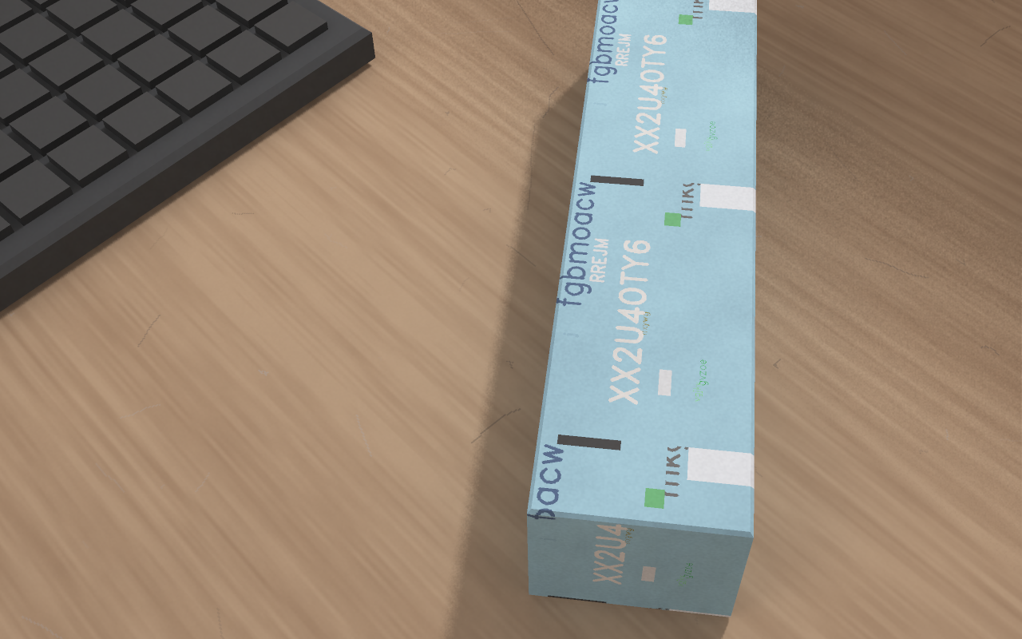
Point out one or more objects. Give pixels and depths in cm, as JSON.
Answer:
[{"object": "box", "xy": [655, 320], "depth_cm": 26.5}]

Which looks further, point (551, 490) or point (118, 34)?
point (118, 34)

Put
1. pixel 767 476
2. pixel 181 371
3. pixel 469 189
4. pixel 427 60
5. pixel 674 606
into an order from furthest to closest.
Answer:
1. pixel 427 60
2. pixel 469 189
3. pixel 181 371
4. pixel 767 476
5. pixel 674 606

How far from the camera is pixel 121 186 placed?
1.082 ft

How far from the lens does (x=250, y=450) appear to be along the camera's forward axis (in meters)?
0.292

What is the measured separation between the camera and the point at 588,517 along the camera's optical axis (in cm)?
23.5

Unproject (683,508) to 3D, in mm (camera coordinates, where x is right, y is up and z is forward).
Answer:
(34, -38, 235)

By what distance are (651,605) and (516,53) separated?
0.195 metres

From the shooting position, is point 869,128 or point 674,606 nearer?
point 674,606

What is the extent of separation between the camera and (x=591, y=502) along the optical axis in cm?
23.7

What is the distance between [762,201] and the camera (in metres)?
0.340

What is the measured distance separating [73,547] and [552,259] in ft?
0.469

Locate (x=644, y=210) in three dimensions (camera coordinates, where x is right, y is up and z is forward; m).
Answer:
(0.032, 0.026, 0.286)

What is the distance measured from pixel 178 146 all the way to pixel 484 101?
94 millimetres

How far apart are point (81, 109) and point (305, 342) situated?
0.350 ft

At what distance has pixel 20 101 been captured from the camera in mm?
348

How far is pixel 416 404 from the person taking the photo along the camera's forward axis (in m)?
0.299

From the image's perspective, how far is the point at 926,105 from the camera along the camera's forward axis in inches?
14.30
